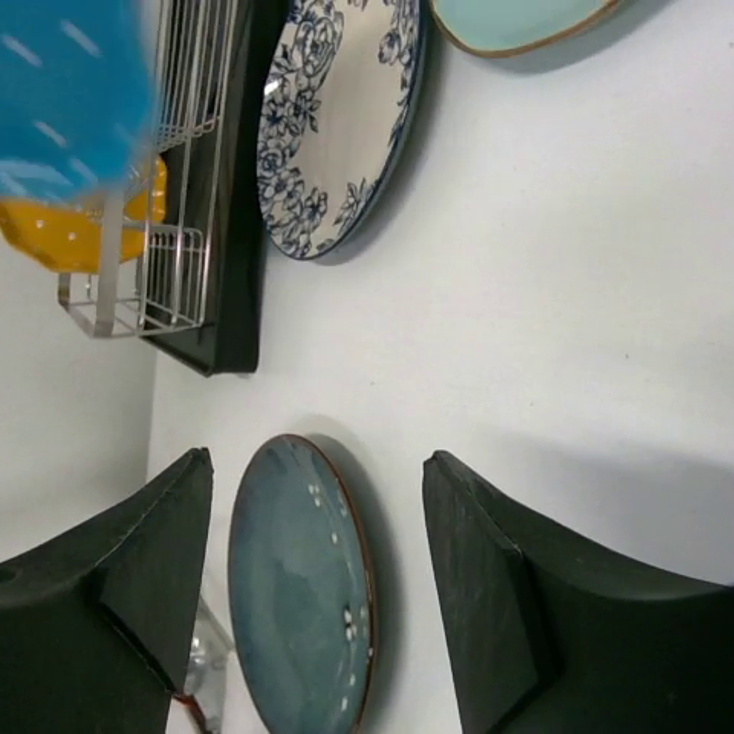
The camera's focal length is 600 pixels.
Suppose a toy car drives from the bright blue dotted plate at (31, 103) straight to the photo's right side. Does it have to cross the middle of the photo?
yes
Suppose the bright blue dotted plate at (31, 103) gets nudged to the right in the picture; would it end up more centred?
yes
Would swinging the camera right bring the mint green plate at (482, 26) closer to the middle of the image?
yes
